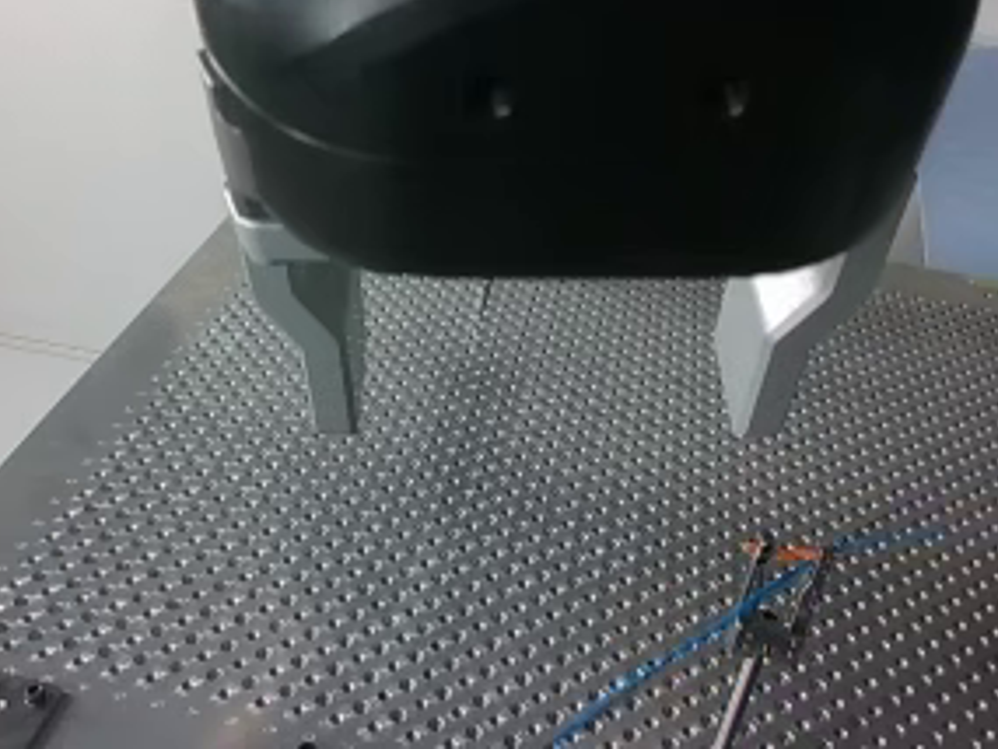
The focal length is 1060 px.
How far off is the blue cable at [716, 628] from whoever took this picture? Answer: about 62.2 cm
